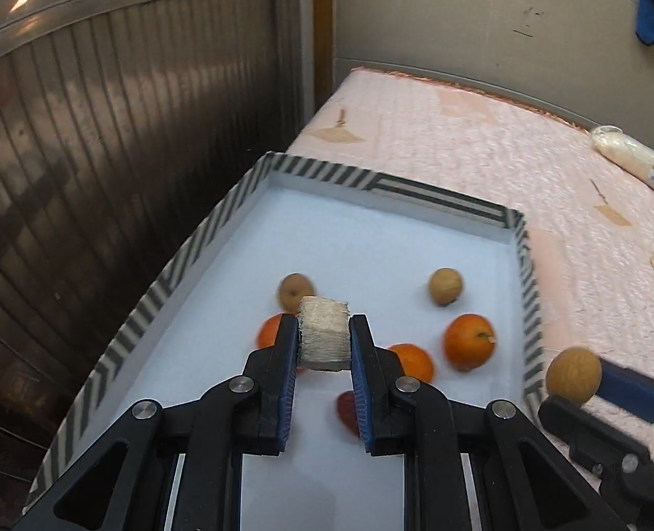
**Depth-wise, the surface at <398, 451> or the surface at <196, 207>: which comes first?**
The surface at <398, 451>.

**Does the surface at <148, 77> or the surface at <205, 161> sit farther from the camera?**
The surface at <205, 161>.

**Along the viewing direction, how far away is the surface at <395, 16>?**
22.2 inches.

**Check whether the surface at <183, 78> lies at a greater depth than the surface at <256, 464>. Yes or no?**
Yes.

